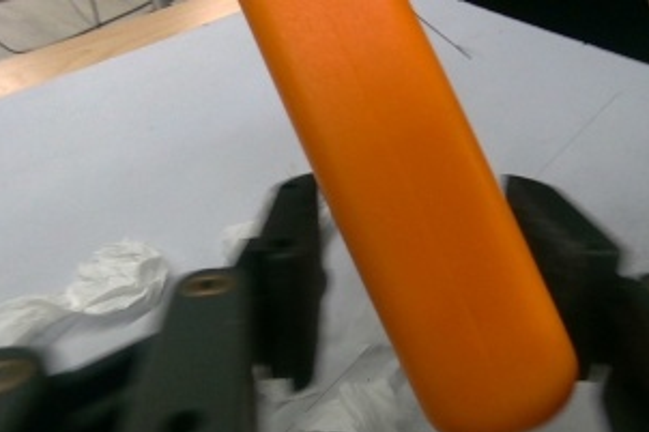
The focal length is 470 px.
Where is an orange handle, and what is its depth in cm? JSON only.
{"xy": [430, 233], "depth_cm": 7.2}
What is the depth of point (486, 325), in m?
0.07
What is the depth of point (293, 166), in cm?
26.3
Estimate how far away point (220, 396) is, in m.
0.06
